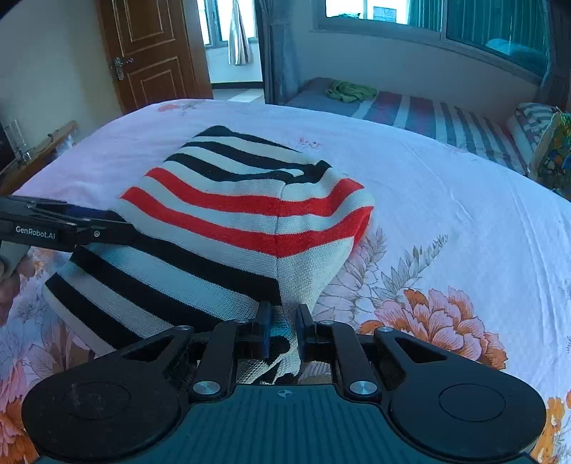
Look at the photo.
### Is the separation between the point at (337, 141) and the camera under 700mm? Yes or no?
yes

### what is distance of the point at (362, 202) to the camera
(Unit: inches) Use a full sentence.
The distance from the camera to the point at (362, 202) is 8.6in.

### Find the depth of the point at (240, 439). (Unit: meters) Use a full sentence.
The point at (240, 439) sits 0.041m from the camera.

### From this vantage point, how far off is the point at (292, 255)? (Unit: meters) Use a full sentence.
Looking through the camera, the point at (292, 255) is about 0.176m away.

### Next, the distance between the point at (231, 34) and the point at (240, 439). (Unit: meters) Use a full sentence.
In the real scene, the point at (231, 34) and the point at (240, 439) are separated by 3.846m, point to point.

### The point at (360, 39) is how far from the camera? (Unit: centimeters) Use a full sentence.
The estimated depth of the point at (360, 39) from the camera is 123.4cm.

